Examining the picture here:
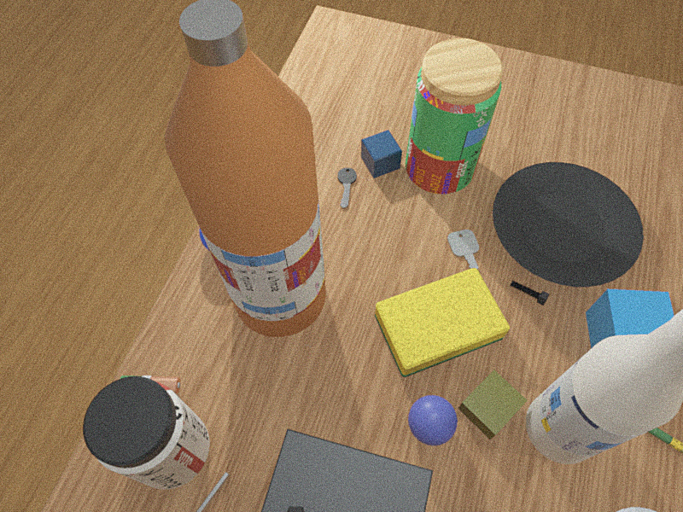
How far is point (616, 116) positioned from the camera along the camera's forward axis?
0.65m

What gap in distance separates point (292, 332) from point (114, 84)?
4.244 ft

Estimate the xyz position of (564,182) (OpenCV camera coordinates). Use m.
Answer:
(0.232, -0.077, 0.590)

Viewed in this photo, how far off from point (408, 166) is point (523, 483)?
1.038 ft

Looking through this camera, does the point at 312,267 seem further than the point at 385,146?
No

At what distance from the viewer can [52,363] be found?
1.17 m

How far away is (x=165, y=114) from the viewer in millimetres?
1490

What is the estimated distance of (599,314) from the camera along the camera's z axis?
1.636 feet

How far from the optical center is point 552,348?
51.4 centimetres

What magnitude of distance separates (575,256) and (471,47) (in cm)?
22.4

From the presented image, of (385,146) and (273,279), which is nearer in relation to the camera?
(273,279)

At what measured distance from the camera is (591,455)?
42.8cm

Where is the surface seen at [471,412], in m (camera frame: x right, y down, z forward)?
(0.107, 0.129, 0.468)

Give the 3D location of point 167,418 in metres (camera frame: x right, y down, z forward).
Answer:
(-0.115, 0.108, 0.376)

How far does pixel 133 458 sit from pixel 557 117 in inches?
21.78

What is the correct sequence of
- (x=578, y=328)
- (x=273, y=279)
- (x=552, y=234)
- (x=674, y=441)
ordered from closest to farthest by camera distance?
(x=273, y=279), (x=674, y=441), (x=578, y=328), (x=552, y=234)

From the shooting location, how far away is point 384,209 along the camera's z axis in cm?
58.8

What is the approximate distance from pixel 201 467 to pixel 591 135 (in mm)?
526

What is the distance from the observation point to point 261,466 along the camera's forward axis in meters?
0.47

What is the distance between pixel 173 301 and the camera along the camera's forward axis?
1.772 feet

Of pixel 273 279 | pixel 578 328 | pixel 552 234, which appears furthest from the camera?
pixel 552 234

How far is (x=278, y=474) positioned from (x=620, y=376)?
0.679ft
